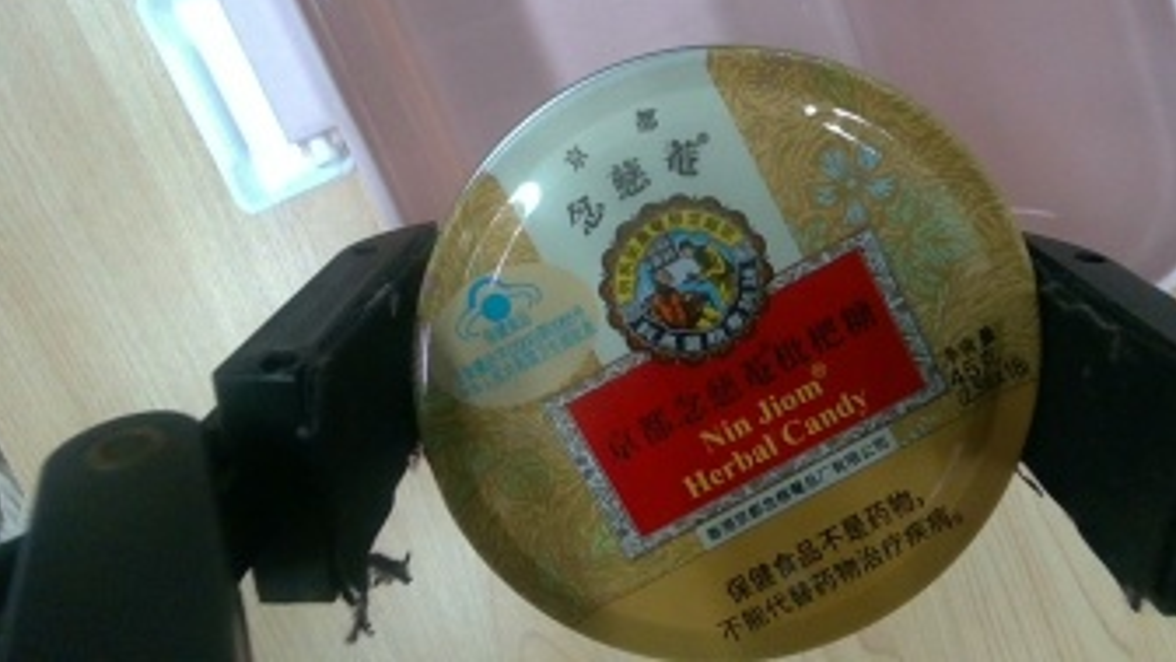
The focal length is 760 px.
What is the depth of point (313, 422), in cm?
6.6
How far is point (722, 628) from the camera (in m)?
0.08
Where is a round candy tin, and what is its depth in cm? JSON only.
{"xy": [726, 387], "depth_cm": 7.7}
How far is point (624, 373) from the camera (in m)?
0.08
